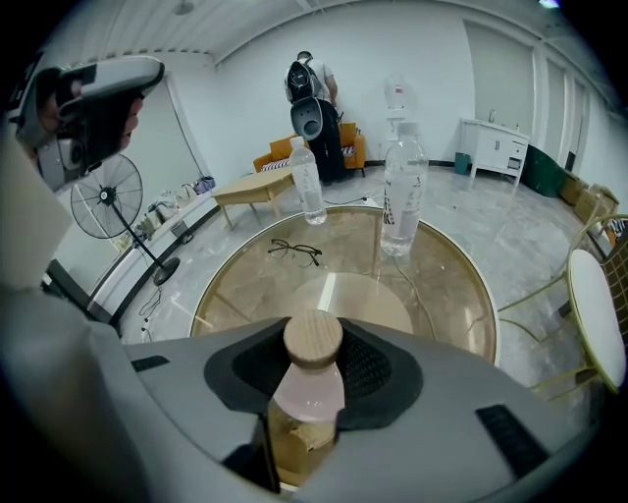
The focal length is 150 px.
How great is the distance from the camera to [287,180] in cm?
106.0

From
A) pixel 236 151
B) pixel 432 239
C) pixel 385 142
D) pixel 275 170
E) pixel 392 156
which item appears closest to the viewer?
pixel 392 156

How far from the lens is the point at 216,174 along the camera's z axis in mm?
2168

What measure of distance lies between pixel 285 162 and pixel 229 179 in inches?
46.23

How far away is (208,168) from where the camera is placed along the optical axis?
200.6cm

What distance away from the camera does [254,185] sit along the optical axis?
100.7cm

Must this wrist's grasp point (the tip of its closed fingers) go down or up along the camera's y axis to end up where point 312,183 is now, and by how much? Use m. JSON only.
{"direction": "up", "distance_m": 0.203}

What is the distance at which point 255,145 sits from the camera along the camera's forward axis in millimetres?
2499

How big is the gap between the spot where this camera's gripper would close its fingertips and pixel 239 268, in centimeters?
35.5

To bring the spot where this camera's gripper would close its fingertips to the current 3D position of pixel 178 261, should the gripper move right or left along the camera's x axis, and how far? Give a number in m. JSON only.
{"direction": "left", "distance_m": 1.605}

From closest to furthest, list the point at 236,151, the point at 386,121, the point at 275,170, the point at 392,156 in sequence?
1. the point at 392,156
2. the point at 275,170
3. the point at 386,121
4. the point at 236,151

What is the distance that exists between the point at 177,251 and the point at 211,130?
207.2 cm

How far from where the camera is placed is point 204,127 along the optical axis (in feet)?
5.640

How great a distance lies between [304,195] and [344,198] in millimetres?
1253

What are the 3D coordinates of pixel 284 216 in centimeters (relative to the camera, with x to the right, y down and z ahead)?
(-32.8, -31.1, 150.5)

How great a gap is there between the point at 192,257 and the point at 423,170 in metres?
1.941

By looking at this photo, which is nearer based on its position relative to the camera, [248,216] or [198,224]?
[248,216]

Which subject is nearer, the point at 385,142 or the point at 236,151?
the point at 385,142

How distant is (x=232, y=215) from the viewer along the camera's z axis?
1960 millimetres

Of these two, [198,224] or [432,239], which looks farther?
[198,224]

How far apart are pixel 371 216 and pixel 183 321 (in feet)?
4.275

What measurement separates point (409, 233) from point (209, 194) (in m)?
2.858

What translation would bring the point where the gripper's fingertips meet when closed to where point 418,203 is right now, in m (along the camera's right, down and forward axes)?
(0.159, -0.116, 0.084)

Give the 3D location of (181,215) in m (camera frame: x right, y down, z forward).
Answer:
(-1.971, -0.454, 1.720)

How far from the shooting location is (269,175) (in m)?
1.171

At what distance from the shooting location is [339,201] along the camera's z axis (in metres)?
1.472

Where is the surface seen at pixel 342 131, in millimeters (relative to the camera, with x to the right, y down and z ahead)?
(402, -1711, 1867)
